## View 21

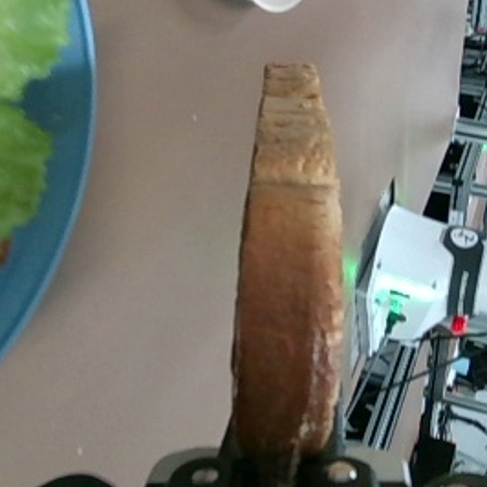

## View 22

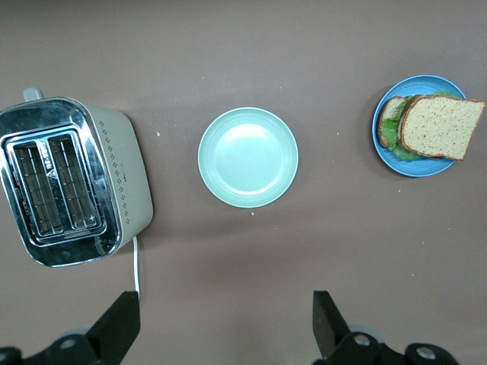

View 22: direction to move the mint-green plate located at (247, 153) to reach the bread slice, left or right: right
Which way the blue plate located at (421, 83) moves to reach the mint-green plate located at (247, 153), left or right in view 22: left.
